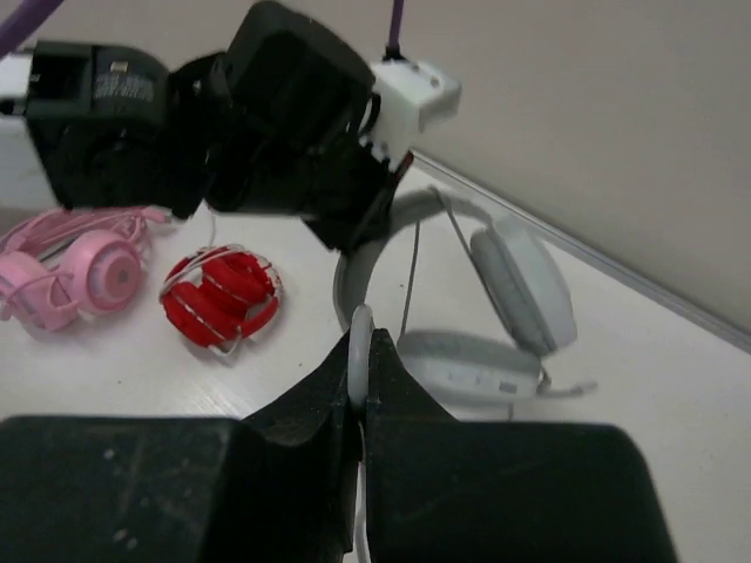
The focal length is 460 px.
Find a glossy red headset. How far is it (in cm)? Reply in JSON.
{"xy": [236, 299], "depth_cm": 56.1}
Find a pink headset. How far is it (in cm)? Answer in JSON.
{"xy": [95, 278], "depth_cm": 54.2}
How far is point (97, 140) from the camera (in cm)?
20.6
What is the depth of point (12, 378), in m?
0.545
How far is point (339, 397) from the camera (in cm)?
8.7
